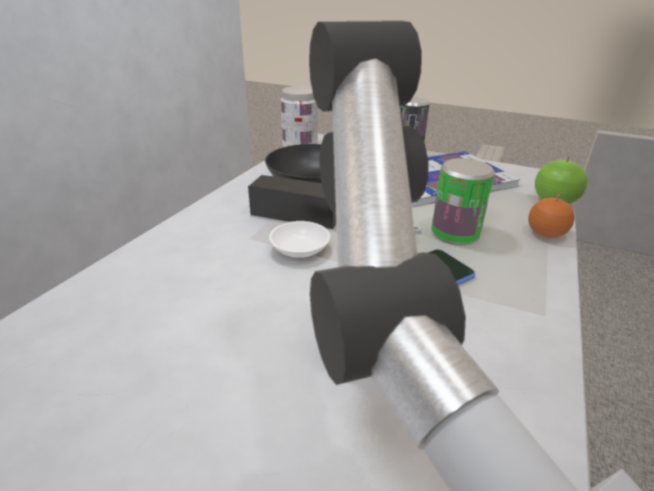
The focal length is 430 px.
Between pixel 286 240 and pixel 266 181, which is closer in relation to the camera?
pixel 286 240

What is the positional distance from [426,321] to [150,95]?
81.5 cm

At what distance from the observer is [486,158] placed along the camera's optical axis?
1.90 metres

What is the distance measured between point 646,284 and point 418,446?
2371 millimetres

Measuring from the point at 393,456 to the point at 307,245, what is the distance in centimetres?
33.4

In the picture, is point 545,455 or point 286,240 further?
point 286,240

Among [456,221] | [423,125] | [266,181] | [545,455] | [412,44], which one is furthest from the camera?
[423,125]

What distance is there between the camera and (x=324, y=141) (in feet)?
1.18

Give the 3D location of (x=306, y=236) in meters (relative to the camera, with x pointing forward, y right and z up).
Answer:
(0.648, -0.031, 0.013)

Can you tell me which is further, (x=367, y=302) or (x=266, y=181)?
(x=266, y=181)

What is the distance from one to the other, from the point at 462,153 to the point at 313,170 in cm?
33.2

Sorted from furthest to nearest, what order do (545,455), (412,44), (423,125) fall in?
(423,125) > (412,44) > (545,455)

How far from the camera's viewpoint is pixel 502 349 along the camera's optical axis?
0.47 meters

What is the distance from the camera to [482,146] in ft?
6.67

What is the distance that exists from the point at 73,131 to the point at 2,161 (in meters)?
0.12

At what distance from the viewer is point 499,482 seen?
18.0 cm

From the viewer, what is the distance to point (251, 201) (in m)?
0.70

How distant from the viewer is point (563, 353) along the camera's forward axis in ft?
1.52

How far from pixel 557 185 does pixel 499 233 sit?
14.9cm

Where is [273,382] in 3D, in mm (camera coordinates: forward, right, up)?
(423, -52, -133)

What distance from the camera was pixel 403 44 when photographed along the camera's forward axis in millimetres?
326

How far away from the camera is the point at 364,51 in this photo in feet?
1.04

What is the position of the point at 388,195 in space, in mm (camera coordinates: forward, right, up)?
(268, 38, 30)
